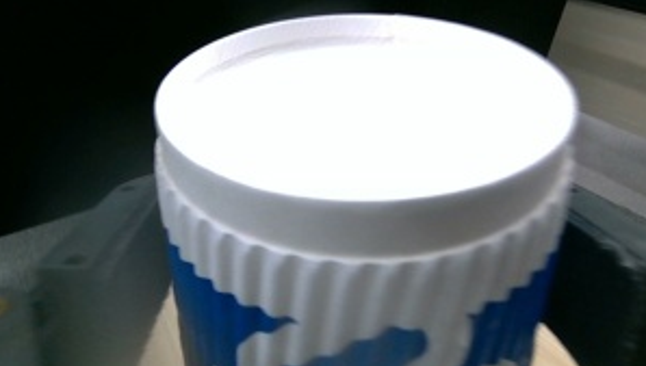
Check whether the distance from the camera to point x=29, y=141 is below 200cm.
yep
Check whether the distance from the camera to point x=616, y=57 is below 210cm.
yep
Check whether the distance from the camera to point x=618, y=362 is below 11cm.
yep
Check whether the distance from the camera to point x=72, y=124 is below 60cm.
nope
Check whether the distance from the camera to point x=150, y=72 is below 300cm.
yep
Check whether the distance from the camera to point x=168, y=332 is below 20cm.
nope
